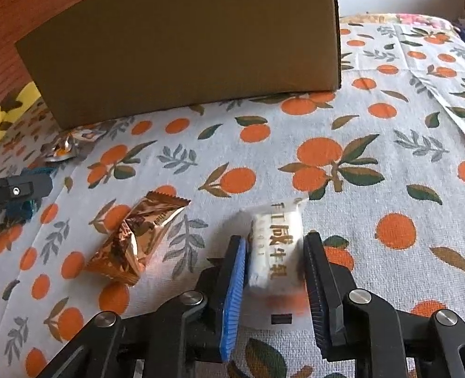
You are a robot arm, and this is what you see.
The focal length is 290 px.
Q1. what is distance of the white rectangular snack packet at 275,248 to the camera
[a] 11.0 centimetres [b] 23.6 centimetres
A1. a

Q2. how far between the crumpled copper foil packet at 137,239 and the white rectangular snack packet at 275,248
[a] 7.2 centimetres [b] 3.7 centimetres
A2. a

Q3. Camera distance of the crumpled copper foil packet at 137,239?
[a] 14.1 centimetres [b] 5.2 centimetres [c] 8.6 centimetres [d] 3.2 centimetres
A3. a

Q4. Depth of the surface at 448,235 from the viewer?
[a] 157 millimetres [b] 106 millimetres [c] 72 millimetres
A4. b

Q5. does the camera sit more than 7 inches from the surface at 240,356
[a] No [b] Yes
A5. a

